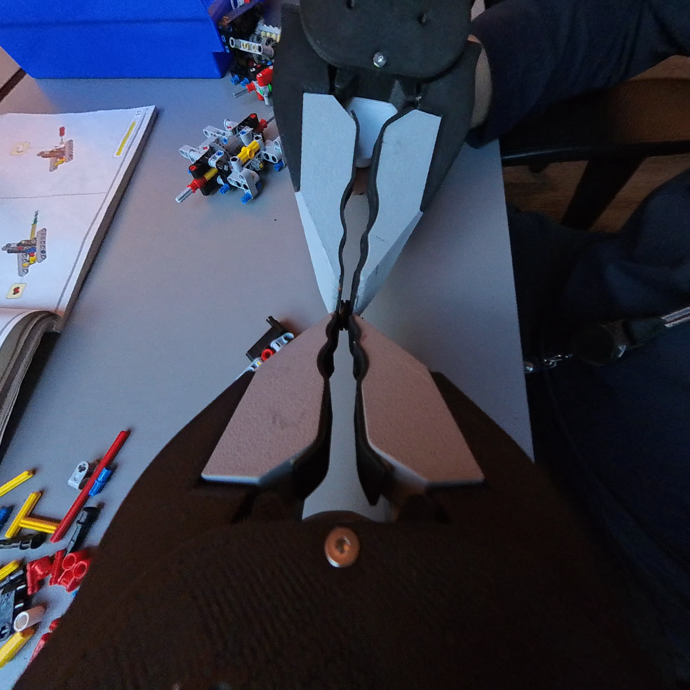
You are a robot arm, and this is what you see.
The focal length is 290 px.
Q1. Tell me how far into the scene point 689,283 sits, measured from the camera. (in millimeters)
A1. About 171 mm.

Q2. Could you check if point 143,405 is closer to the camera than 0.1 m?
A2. nope

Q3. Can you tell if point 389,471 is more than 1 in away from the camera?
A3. yep

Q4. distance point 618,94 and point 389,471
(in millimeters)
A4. About 462 mm apart.

